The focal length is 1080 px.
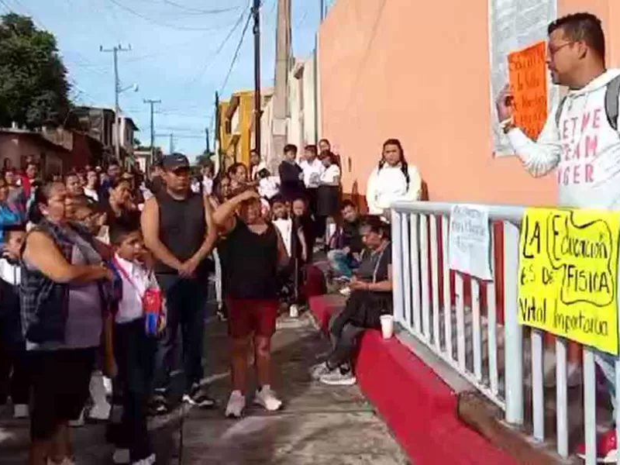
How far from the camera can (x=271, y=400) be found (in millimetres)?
7204

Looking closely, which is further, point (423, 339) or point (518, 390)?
point (423, 339)

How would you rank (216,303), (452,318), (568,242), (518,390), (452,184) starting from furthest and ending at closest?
(216,303)
(452,184)
(452,318)
(518,390)
(568,242)

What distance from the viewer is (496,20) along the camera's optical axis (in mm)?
8302

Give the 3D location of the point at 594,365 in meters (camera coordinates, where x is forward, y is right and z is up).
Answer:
(3.82, 0.99, -0.46)

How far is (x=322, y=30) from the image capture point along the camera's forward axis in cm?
2098

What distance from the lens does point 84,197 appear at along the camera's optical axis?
631cm

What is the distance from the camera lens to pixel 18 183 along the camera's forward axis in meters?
12.1

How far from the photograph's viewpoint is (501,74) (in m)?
8.23

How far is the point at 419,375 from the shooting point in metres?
5.94

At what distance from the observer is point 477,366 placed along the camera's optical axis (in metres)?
5.27

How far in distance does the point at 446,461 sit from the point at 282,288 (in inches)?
247

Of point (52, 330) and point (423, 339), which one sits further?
point (423, 339)

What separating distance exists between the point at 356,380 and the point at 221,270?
1329 mm

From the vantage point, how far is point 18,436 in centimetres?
676

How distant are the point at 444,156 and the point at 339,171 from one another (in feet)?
16.0

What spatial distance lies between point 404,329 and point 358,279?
72 cm

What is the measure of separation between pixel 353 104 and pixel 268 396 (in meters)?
9.74

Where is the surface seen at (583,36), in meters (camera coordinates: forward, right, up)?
(4.23, 1.05, 0.75)

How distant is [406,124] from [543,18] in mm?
4696

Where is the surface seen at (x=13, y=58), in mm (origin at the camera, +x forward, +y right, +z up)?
(58162, -16097, 9460)

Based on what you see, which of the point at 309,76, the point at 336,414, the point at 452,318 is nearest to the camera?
the point at 452,318
